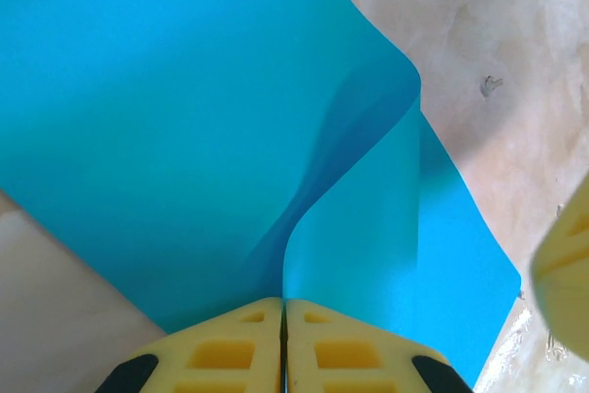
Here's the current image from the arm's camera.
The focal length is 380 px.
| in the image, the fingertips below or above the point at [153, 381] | above |
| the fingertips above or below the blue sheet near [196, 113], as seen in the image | below |
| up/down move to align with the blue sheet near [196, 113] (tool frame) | up 47 mm |
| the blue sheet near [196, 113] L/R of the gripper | left |
